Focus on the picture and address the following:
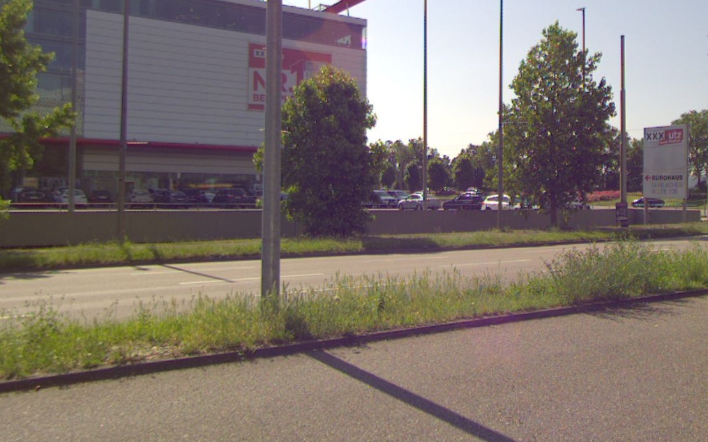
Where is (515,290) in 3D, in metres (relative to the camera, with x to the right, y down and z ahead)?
(2.09, 0.86, 8.74)

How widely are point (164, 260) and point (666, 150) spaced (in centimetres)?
3203

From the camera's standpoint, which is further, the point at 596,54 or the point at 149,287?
the point at 596,54

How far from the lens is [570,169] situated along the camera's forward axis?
32.6 meters

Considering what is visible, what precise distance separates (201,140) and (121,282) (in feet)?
223

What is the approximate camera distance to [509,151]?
113 ft

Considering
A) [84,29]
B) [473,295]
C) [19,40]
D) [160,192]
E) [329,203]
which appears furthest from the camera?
[84,29]

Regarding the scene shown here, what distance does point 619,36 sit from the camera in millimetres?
34324

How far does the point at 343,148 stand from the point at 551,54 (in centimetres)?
1325

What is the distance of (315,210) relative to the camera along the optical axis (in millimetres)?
27855

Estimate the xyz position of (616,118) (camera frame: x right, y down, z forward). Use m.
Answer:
(13.85, -5.15, 34.53)

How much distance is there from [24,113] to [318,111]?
32.2 feet

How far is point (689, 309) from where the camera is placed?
758 cm

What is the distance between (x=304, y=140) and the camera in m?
26.7

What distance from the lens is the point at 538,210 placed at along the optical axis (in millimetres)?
41453

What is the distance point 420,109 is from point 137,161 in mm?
52164

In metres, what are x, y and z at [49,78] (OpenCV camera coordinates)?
(-32.29, -14.86, 77.42)

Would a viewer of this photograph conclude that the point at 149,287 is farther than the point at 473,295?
Yes

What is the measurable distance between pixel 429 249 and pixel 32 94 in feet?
50.1

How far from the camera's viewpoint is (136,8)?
81.0 metres

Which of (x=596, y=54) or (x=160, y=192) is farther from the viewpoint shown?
(x=160, y=192)

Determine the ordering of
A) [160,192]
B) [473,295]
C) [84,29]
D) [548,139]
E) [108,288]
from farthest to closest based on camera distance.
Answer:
[84,29] > [160,192] > [548,139] > [108,288] > [473,295]

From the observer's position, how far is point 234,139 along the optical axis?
81076 mm
